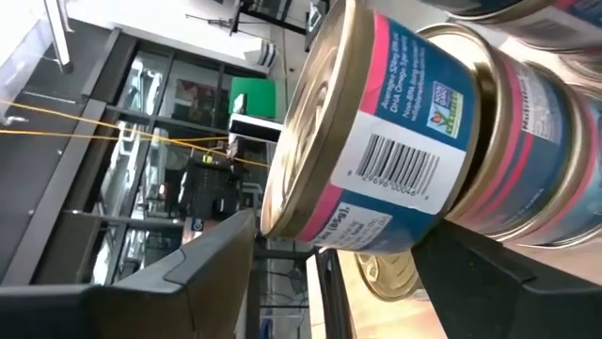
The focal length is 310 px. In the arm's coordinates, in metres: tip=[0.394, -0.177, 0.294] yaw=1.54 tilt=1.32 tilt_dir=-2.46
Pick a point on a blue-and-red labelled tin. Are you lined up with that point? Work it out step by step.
Blue-and-red labelled tin: pixel (521, 185)
Where the gripper would land if lowered straight down: (598, 253)
Error right in the picture ≈ 0.035 m (measured parallel to the ground, though from here the point appears left of the landing spot)
Error up in the picture ≈ 0.009 m
Picture right, in the arm's axes = (cos(yaw), sin(yaw)) = (cos(1.54), sin(1.54)) = (0.031, 1.000)
Picture up, in the arm's axes = (-sin(yaw), cos(yaw)) = (-1.000, 0.031)
Move = error right × picture right + error up × picture up = 0.035 × (0.031, 1.000) + 0.009 × (-1.000, 0.031) = (-0.008, 0.035) m
Target = tip + move = (0.394, -0.177) + (-0.008, 0.035) = (0.386, -0.142) m
Length of the move = √((-0.008)² + 0.035²) = 0.036 m
Lined up (within 0.02 m)? 0.036 ≥ 0.02, so no
